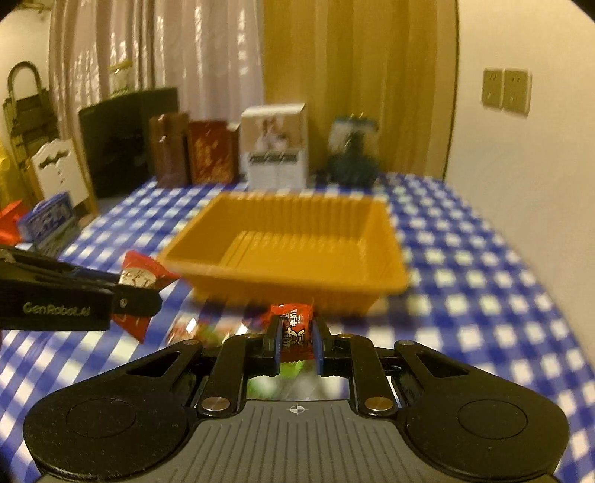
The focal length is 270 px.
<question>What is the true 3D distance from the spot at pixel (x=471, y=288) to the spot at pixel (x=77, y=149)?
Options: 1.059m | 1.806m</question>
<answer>1.806m</answer>
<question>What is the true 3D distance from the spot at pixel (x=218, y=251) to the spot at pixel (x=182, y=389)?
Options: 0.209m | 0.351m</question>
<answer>0.351m</answer>
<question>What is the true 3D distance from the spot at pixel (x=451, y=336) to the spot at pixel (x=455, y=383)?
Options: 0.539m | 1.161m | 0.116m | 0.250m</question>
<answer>0.250m</answer>
